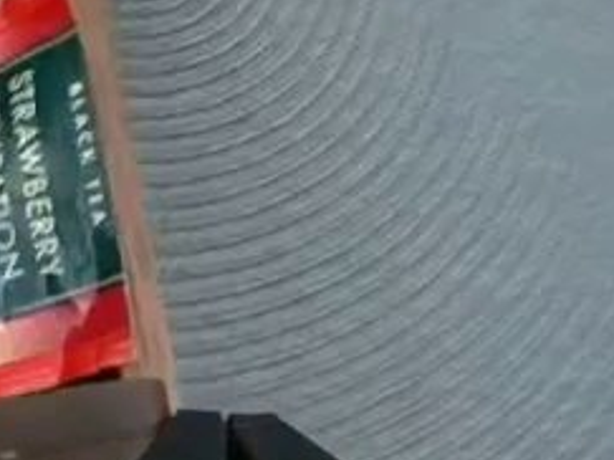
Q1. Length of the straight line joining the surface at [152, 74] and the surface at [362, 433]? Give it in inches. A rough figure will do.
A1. roughly 4 inches

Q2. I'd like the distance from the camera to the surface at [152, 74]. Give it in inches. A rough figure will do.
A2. roughly 7 inches

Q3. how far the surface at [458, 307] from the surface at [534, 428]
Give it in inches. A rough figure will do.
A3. roughly 1 inch

